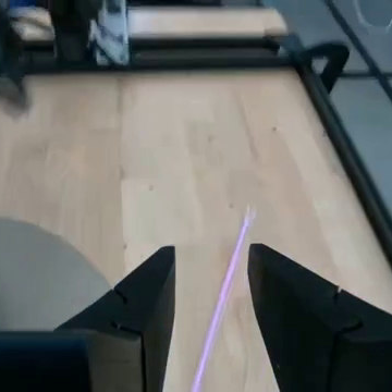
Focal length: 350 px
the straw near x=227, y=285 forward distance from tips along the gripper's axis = 23.3 cm
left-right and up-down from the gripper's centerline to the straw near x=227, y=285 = right by 4.4 cm; down by 17.0 cm
